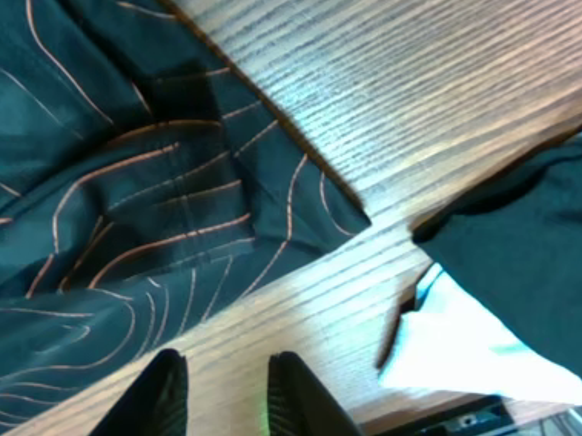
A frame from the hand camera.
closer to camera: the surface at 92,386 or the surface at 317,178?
surface at 317,178
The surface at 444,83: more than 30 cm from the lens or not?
No.
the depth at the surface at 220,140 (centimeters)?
15.7
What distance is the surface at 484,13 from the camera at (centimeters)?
15.6
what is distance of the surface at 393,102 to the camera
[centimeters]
17.1
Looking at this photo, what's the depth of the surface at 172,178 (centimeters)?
15.7
